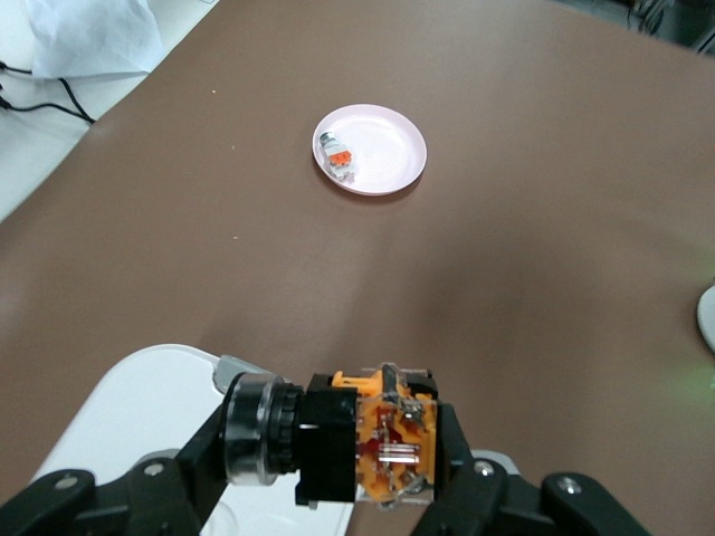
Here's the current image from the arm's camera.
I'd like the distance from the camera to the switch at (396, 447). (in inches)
4.8 inches
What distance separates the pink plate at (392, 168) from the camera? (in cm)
69.2 centimeters
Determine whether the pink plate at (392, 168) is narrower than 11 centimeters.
no
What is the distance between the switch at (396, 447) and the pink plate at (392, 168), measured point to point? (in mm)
611 millimeters
